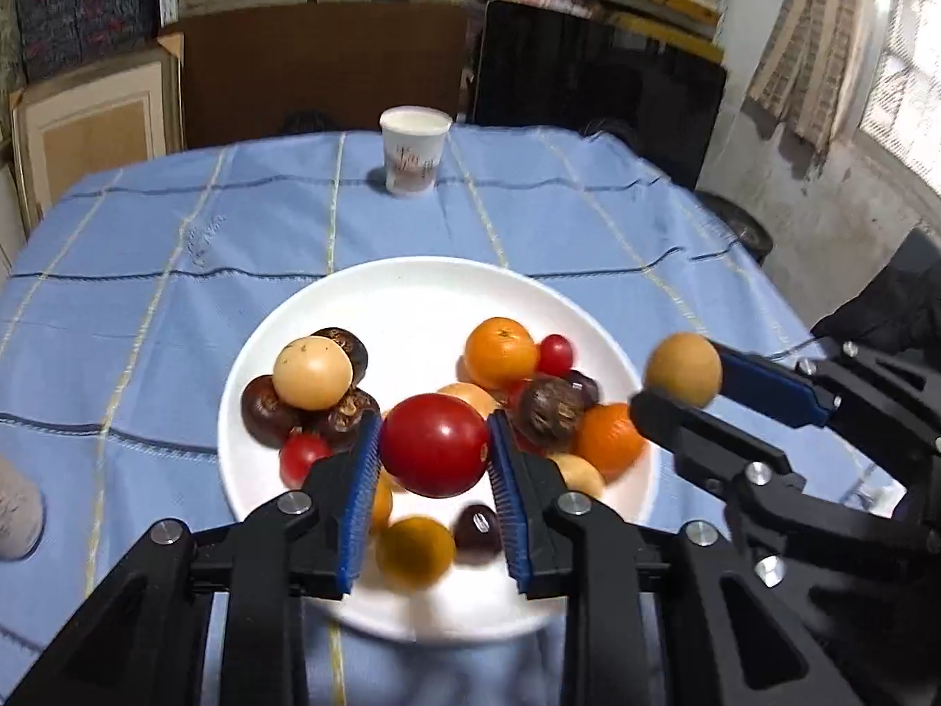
Distance to the camera of the large red tomato at <435, 444>, compared with the white plate at <411, 292>: closer.
Camera depth of the white paper cup relative to the large red tomato at <435, 444>: farther.
Looking at the image, the white plate at <411, 292> is positioned relative to the large red tomato at <435, 444> in this vertical direction: up.
Considering only the image's vertical axis, the way the white plate at <411, 292> lies from the white paper cup is down.
